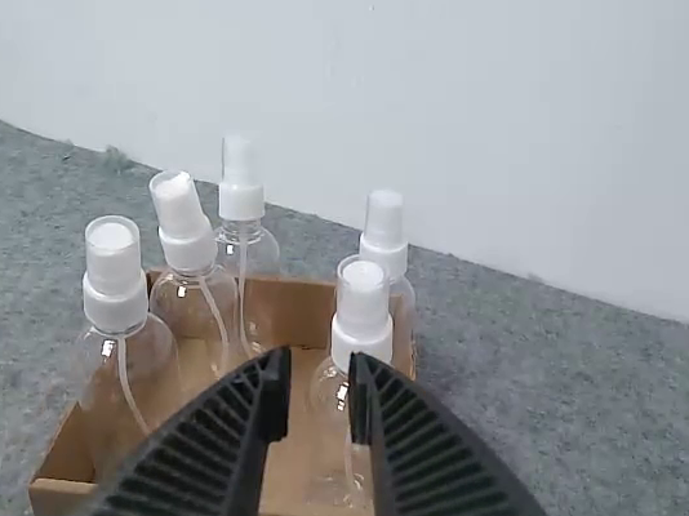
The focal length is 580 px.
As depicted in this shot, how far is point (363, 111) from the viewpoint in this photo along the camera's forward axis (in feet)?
1.49

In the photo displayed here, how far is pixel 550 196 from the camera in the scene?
431 mm

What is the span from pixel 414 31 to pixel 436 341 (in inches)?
8.60

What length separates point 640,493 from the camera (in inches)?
12.22

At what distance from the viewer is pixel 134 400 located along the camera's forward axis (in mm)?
252

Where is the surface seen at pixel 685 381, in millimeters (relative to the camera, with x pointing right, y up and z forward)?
(222, -80, 378)

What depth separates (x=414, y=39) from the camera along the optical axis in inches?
16.30

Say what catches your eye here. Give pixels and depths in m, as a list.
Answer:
- box (52, 496): 0.226 m
- pale wall (510, 90): 0.407 m

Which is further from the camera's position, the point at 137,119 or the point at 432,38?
the point at 137,119

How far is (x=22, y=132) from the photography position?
1.952ft

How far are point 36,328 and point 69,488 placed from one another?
16.9cm

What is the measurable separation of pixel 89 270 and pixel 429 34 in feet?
0.99

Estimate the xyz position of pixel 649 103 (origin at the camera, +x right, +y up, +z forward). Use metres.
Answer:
(0.201, 0.102, 0.380)

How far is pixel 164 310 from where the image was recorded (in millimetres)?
264

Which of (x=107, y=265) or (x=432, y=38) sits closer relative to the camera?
(x=107, y=265)

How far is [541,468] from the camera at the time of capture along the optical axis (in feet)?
1.04

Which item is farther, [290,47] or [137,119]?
[137,119]

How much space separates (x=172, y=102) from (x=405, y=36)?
0.732ft
